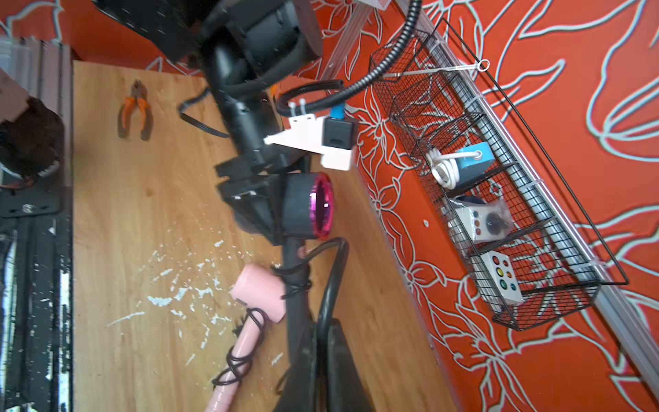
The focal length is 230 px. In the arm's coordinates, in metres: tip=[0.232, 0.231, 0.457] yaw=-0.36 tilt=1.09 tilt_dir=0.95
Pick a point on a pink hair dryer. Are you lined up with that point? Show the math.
Pink hair dryer: at (257, 289)
Spot straight below the gripper: (216, 350)
Offset right in the picture ≈ 0.045 m
Offset up in the picture ≈ 0.094 m
Picture right, in the arm's axes = (cos(yaw), sin(yaw)) = (cos(-0.36), sin(-0.36)) = (0.936, -0.352)
Picture up, in the arm's axes = (-sin(yaw), cos(yaw)) = (0.352, 0.936)
Move = offset right × picture right + offset up × picture up = 0.045 × (0.936, -0.352) + 0.094 × (0.352, 0.936) = (0.075, 0.072) m
New position = tip + move = (0.232, 0.231) + (0.075, 0.072) = (0.307, 0.303) m
Distance to move = √(0.075² + 0.072²) = 0.104 m
Lined up (within 0.02 m)? 0.104 ≥ 0.02, so no
